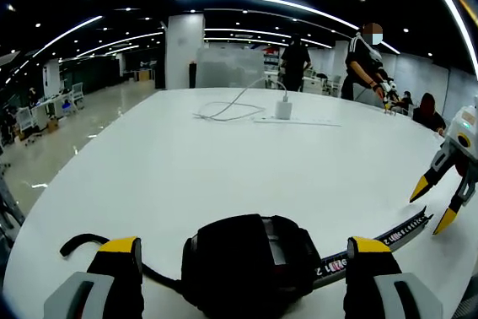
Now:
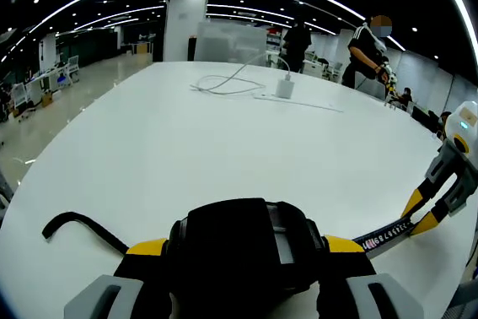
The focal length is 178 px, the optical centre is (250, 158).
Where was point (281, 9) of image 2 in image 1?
[277, 28]
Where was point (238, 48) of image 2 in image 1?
[237, 71]
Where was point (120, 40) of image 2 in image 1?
[123, 68]
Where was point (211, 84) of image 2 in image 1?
[213, 111]
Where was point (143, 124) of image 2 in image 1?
[151, 153]
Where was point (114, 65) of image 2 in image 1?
[117, 92]
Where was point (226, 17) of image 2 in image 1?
[224, 40]
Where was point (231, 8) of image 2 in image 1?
[228, 30]
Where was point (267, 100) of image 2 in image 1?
[268, 123]
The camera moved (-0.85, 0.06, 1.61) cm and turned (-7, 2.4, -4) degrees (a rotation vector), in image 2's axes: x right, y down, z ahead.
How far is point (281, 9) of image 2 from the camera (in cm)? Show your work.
In image 1: (277, 28)
Lens distortion: too large to triangulate
Estimated depth ≈ 426.3 cm
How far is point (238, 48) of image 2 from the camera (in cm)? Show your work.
In image 1: (237, 71)
Lens distortion: too large to triangulate
Estimated depth ≈ 97.6 cm
